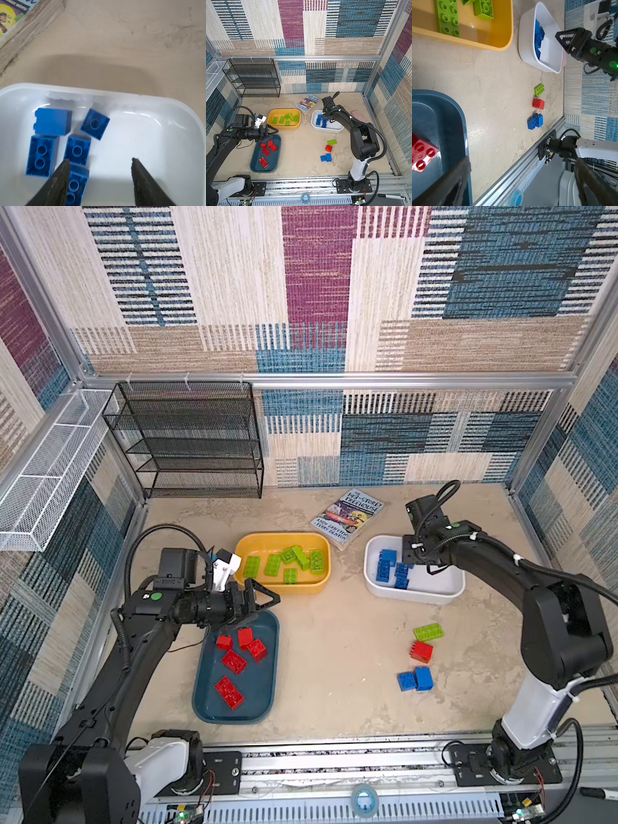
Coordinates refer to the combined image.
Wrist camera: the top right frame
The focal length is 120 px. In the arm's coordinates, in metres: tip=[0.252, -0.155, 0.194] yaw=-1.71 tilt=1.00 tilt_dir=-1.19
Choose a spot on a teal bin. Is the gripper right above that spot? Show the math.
Teal bin: pixel (435, 114)
Spot straight below the gripper: (450, 132)
Offset right in the image: about -0.011 m
Offset up in the image: about 0.026 m
Image right, in the arm's axes = (cos(yaw), sin(yaw)) = (cos(-1.71), sin(-1.71)) = (-0.139, -0.990)
Image up, in the arm's axes = (-sin(yaw), cos(yaw)) = (0.990, -0.139)
Move = offset right * image right + offset up * image up = -0.011 * (-0.139, -0.990) + 0.026 * (0.990, -0.139) = (0.027, 0.007) m
Goal = tip + move = (0.252, -0.155) + (0.027, 0.007) = (0.279, -0.148) m
Length of the move = sqrt(0.027^2 + 0.007^2) = 0.028 m
Lined up (within 0.02 m)? 0.028 >= 0.02, so no
